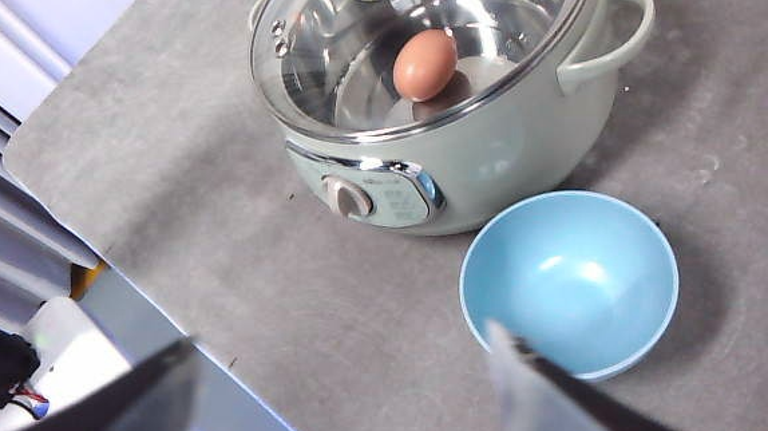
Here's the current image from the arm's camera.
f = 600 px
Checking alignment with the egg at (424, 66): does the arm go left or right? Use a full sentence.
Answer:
In the photo, the egg at (424, 66) is found to the right of the gripper.
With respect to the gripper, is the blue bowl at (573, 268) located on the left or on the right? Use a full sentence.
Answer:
In this image, the blue bowl sits on the gripper's right.
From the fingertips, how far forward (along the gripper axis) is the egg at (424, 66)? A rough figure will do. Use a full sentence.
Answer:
Counting only the direction the gripper points, the egg at (424, 66) is ahead of the jaw tips by 340 mm.
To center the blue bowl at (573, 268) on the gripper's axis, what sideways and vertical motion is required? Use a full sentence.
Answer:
Aligning the claw with the blue bowl at (573, 268) in the gripper's own frame takes 146 mm right and 92 mm down.
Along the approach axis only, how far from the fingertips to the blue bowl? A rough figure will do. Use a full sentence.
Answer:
The approach depth from the fingertips to the blue bowl is about 243 mm.
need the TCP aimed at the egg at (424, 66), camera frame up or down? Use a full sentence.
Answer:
To line up on the egg at (424, 66), the camera view shows the gripper should go up.
